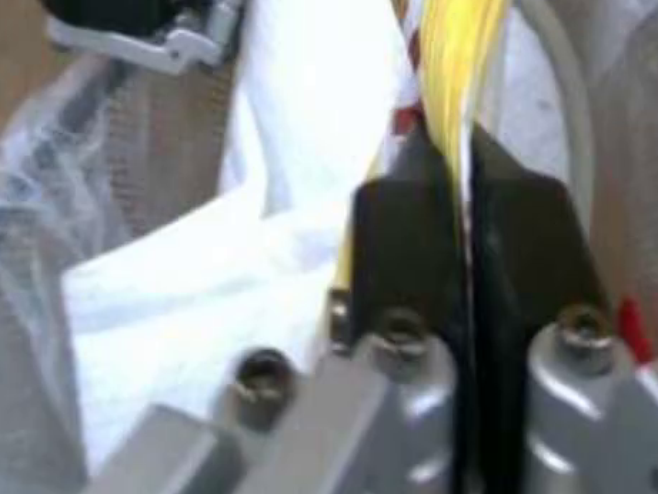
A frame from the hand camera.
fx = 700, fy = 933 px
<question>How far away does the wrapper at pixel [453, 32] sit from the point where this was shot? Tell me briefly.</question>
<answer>Close to 12.7 centimetres.</answer>
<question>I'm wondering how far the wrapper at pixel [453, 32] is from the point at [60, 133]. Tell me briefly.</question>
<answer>Best guess: 14.3 centimetres.</answer>
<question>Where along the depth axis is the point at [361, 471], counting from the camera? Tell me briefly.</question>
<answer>Close to 7.5 centimetres.</answer>
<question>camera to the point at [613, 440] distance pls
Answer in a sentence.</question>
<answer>I'd say 8.2 centimetres.</answer>
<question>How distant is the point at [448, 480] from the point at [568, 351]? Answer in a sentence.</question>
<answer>I get 2.0 centimetres.</answer>
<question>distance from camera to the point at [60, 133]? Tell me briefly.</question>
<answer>Looks like 22.2 centimetres.</answer>
